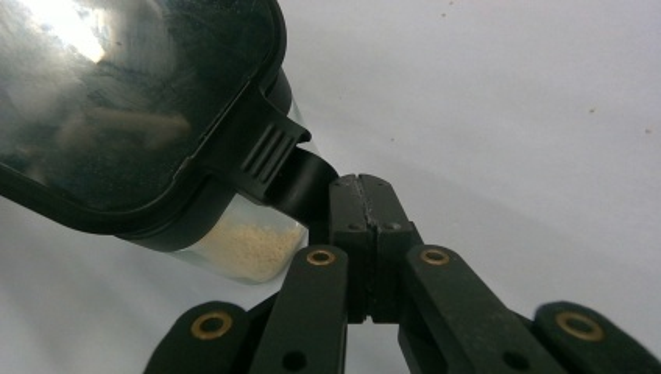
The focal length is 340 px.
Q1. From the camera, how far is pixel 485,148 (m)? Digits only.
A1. 0.162

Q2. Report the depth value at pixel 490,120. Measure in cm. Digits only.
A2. 16.8

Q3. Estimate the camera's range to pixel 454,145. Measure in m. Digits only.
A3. 0.167

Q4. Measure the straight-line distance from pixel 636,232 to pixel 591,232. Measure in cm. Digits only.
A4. 1.5

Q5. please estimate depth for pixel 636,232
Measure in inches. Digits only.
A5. 5.2

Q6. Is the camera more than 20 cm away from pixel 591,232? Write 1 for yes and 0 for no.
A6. 0

